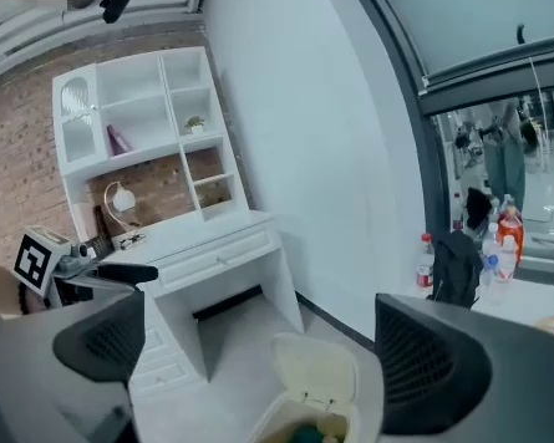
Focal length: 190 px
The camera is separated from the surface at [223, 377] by 828 mm.
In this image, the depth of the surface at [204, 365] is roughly 915 mm.
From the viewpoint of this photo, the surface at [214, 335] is 1160 mm away.
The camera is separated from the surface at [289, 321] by 1166 mm.
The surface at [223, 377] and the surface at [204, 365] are 162 mm apart.
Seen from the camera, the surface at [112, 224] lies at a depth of 1003 mm.
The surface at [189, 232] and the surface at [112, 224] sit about 667 mm from each other.
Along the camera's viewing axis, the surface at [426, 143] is 560 mm out.
